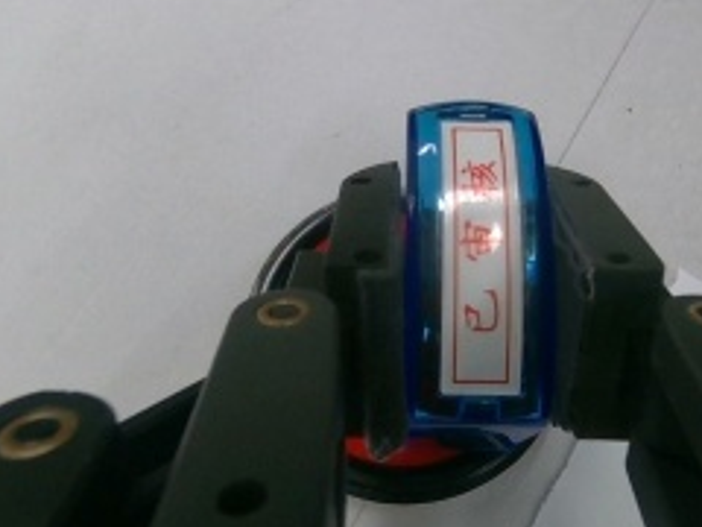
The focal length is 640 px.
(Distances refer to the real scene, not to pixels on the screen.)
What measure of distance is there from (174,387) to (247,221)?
0.140 feet

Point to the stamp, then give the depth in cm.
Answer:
(478, 270), 7.8 cm

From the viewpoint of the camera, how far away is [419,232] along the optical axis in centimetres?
8.1

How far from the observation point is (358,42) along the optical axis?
17.5 cm

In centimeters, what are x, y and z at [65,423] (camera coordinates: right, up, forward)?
(-2.7, -1.6, 6.5)

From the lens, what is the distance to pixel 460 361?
0.080m

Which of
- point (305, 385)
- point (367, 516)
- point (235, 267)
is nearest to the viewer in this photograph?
point (305, 385)

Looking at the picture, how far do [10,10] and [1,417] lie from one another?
157 mm

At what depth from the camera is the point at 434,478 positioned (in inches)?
4.84

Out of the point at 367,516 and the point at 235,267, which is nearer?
the point at 367,516

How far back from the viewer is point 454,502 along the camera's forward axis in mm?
132

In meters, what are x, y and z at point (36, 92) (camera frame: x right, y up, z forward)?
(-0.081, 0.044, 0.175)

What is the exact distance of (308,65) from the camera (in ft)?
0.569

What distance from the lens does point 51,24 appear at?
183 mm

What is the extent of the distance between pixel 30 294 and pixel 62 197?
0.025m

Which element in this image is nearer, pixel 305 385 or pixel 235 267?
pixel 305 385

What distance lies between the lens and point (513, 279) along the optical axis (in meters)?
0.078

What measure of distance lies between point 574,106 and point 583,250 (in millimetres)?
101
